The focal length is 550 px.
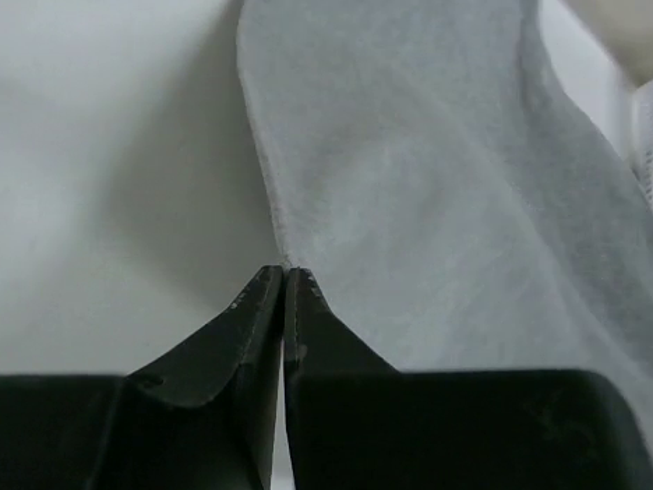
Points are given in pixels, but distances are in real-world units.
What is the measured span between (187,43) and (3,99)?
10.8 cm

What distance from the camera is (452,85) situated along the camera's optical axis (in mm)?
460

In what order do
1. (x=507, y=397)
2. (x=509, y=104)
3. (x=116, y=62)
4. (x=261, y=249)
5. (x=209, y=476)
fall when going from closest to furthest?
(x=507, y=397)
(x=209, y=476)
(x=116, y=62)
(x=261, y=249)
(x=509, y=104)

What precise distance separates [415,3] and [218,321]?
1.335 feet

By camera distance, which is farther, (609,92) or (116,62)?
(609,92)

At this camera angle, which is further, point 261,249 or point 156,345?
point 261,249

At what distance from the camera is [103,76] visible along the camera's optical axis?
0.27m

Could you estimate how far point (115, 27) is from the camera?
280mm

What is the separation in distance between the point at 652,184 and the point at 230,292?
612 mm

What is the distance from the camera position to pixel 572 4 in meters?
0.66

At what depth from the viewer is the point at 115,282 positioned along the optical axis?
0.884 feet

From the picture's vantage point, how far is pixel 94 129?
0.882 feet

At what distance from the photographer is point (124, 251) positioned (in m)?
0.27

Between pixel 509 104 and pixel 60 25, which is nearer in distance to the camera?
pixel 60 25

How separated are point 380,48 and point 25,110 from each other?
25.4 centimetres

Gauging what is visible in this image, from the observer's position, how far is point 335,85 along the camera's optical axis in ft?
1.20

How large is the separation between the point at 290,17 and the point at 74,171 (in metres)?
0.18

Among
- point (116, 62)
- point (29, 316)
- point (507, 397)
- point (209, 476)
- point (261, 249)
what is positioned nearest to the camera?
point (507, 397)

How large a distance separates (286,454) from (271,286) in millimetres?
74

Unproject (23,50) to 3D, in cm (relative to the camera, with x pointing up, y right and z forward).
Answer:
(9.3, -14.6, 24.9)

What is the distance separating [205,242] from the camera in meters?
0.30

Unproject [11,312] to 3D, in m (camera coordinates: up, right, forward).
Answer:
(-0.030, -0.141, 0.238)

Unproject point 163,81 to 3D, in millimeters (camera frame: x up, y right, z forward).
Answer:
(91, -91, 296)
